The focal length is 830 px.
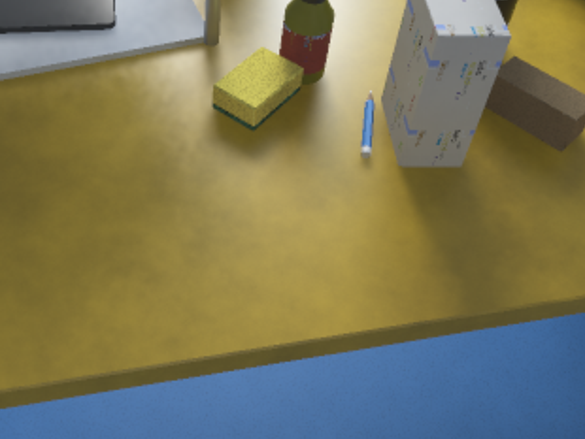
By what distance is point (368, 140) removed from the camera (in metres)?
0.850

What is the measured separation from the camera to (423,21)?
754 millimetres

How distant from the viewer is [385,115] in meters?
0.885

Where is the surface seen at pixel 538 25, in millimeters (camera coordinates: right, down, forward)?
(290, -232, 1017)

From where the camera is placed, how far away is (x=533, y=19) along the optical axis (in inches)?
40.29

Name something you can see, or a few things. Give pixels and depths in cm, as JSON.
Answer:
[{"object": "sponge", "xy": [257, 87], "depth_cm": 84.8}]

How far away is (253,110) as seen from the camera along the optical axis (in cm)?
82.9

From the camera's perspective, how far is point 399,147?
839mm

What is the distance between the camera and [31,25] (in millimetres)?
895

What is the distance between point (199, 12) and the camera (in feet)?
3.131

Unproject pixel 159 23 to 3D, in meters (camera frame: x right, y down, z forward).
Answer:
(-0.152, -0.226, 0.933)
